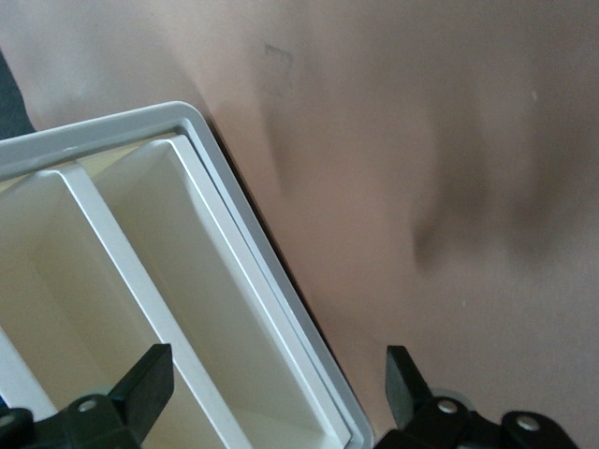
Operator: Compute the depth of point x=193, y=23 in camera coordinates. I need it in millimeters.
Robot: 219 millimeters.
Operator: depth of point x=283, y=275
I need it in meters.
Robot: I'd say 0.256 meters.
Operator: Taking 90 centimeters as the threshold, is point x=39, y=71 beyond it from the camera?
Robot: no
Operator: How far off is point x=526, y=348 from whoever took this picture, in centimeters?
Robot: About 16.5 centimeters from the camera.
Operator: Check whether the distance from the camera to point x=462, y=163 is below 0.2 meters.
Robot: yes
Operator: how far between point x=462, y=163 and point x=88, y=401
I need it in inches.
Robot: Roughly 6.2 inches in a straight line.
